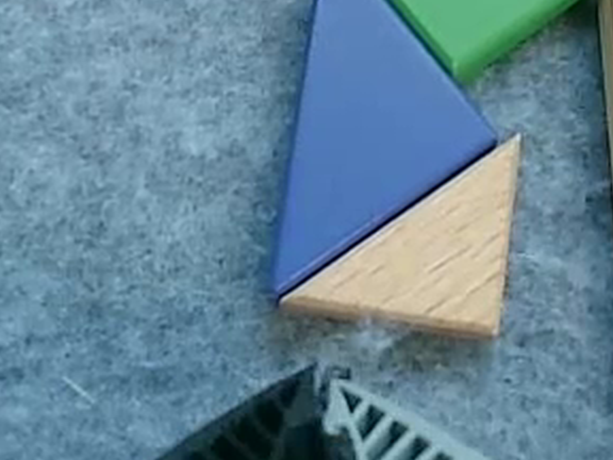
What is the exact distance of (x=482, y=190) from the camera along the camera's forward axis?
0.150 metres

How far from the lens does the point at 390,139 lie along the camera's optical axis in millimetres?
151

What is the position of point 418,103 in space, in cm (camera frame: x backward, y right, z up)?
(-15.3, 1.8, 2.0)

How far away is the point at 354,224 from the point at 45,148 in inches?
1.95

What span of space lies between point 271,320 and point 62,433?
34 mm

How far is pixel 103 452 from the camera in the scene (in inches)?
5.63

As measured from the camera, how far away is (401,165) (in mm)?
150

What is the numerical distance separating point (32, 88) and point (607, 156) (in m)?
0.096

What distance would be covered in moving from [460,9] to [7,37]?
7.3 centimetres

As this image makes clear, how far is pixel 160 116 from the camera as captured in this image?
156 mm

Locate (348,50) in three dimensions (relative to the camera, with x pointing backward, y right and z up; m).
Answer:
(-0.154, 0.007, 0.029)

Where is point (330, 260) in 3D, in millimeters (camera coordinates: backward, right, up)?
(-149, 4, -5)

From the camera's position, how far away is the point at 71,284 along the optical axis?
148 mm

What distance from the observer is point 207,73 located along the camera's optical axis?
0.158 meters

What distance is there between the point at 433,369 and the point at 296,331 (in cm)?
2.2

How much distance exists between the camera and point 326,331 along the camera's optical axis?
153 mm

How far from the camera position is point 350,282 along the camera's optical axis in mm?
145

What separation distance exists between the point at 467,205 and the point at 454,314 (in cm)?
1.7
